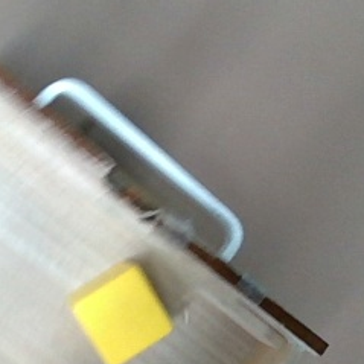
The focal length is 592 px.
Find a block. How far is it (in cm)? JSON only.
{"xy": [119, 317], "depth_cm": 38.0}
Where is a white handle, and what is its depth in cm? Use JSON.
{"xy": [142, 148], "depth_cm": 40.7}
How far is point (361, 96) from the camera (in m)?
0.552
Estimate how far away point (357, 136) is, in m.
0.556
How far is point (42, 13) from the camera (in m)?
0.497
